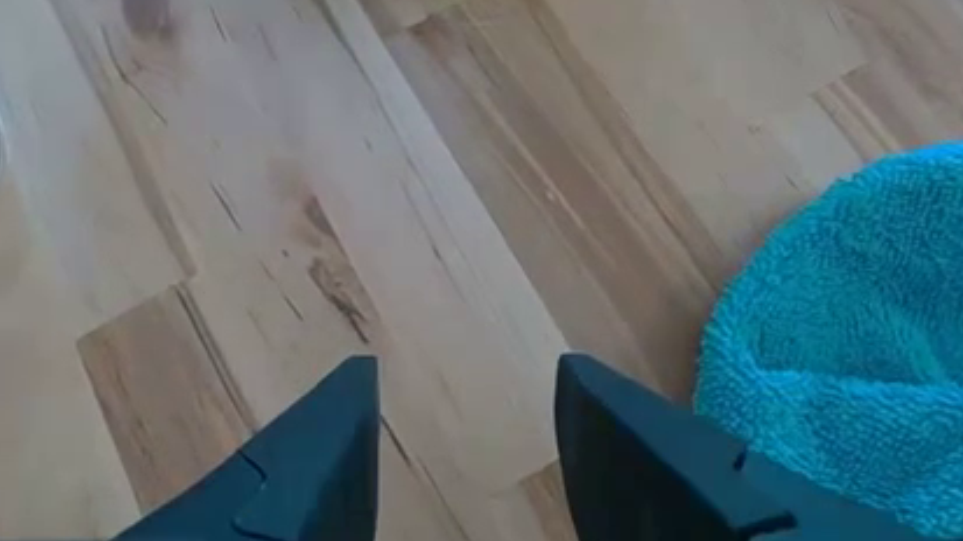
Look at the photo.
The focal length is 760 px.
### To protect a centred gripper from the teal towel seen at 901,362, on which side should a bumper pad go, right or left?
Right.

### Mirror this picture across its horizontal midline: is the teal towel seen at 901,362 now left or right of centre?
Right.

